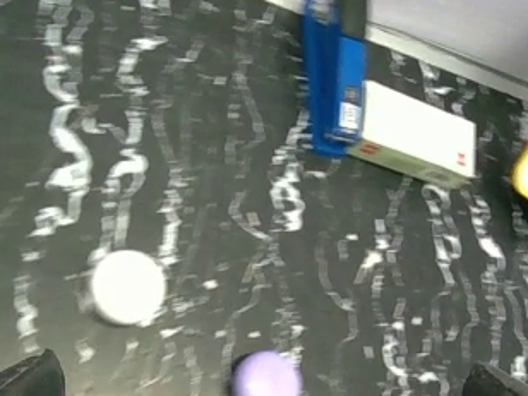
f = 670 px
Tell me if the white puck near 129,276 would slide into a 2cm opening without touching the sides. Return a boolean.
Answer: false
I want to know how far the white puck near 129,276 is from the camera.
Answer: 443mm
